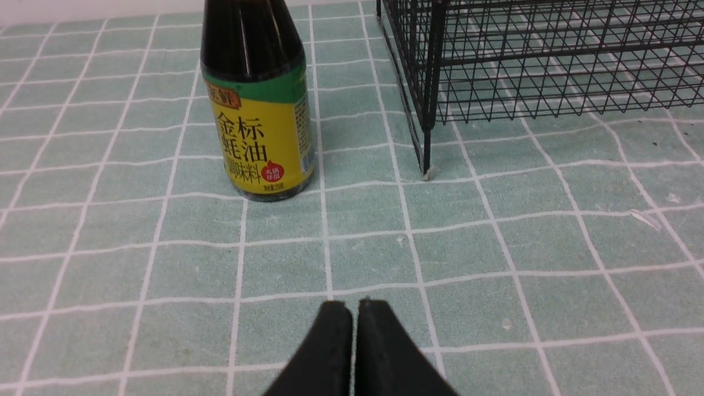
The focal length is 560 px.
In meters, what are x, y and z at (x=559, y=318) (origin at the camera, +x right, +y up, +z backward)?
(0.102, -0.059, -0.281)

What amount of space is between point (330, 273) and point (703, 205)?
228mm

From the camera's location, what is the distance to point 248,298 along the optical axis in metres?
0.286

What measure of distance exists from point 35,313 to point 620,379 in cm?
27.8

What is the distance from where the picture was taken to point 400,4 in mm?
417

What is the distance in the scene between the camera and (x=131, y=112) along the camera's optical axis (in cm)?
41.3

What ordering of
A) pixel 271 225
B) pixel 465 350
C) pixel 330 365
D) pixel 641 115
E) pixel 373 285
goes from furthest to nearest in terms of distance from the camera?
pixel 641 115, pixel 271 225, pixel 373 285, pixel 465 350, pixel 330 365

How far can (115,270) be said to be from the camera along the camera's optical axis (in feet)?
0.981

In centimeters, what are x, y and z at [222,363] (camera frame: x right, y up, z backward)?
(-5.9, -7.6, -25.8)

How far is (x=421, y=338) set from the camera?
0.885ft

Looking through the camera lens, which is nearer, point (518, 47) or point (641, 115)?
point (641, 115)

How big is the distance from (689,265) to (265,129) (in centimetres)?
23.9

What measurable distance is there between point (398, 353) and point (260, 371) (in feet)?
0.587

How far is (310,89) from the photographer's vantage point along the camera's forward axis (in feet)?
1.438

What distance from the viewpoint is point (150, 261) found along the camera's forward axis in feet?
0.997

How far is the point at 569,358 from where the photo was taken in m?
0.263

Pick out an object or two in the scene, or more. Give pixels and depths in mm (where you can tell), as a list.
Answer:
- wire rack (432,63)
- oyster-sauce bottle (256,94): 289 mm

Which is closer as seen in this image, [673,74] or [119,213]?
[119,213]
